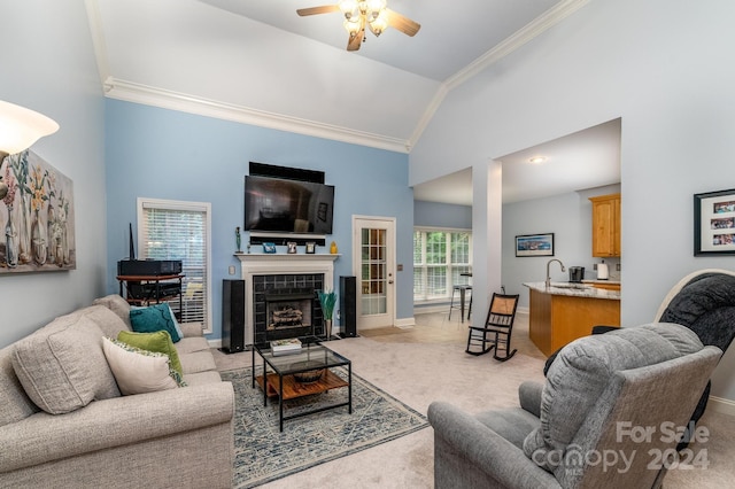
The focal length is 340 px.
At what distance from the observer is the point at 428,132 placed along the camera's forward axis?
5.89 m

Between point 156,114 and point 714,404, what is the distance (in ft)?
21.6

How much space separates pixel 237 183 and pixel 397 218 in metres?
2.86

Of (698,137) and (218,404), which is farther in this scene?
(698,137)

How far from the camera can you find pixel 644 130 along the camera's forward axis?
3076 mm

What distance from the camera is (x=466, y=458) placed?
4.54 feet

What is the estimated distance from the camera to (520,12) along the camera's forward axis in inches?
148

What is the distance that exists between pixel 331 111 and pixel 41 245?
13.5 ft

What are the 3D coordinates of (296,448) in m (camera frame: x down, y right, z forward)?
(1.37, -0.47, 2.27)

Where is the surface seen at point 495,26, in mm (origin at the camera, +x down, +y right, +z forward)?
(-2574, 1514, 3988)

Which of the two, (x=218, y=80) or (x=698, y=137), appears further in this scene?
(x=218, y=80)

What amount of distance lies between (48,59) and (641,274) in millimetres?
5045

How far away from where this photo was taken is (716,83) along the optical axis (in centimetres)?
270

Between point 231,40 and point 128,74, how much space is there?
4.34 feet

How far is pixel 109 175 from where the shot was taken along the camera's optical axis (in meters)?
4.15

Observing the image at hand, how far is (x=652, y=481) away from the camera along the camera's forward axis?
1344 mm

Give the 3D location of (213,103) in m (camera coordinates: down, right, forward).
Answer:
(-1.97, -2.16, 4.71)

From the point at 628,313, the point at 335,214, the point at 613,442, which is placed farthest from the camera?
the point at 335,214

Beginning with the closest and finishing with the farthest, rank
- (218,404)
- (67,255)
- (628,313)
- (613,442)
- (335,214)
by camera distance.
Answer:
(613,442) < (218,404) < (67,255) < (628,313) < (335,214)

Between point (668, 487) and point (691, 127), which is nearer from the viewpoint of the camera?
point (668, 487)

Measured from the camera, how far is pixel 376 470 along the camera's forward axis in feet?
6.68

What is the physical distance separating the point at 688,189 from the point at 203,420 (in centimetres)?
392

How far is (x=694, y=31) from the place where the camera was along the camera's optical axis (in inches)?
110
